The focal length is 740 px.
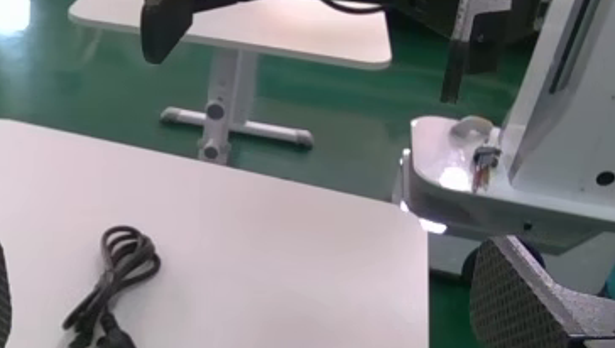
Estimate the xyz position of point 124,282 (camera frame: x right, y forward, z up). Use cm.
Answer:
(-18.2, 70.4, -10.8)

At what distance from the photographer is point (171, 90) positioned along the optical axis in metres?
2.886

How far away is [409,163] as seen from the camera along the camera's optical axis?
2.051m

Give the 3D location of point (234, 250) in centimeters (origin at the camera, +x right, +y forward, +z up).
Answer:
(-8.2, 79.3, -8.4)

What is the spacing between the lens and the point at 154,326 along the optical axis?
0.669 m

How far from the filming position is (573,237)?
1931 mm

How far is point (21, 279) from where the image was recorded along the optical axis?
689 mm

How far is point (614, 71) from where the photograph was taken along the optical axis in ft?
5.878

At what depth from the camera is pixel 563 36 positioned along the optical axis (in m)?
1.794

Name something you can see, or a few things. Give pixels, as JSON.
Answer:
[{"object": "thick black power cable", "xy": [102, 299]}]

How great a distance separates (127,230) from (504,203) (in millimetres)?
1338

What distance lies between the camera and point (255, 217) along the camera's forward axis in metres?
0.858

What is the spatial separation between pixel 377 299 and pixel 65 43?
108.11 inches

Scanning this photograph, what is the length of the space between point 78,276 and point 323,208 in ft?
1.033

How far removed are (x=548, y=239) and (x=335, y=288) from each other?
1.300m
